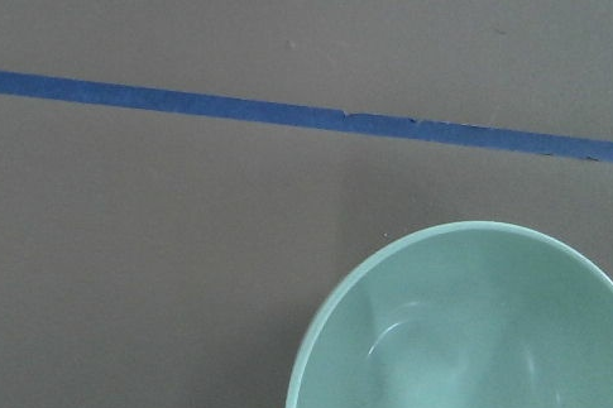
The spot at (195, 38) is 0 mm above the table.
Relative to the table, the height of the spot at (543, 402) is 15 mm.
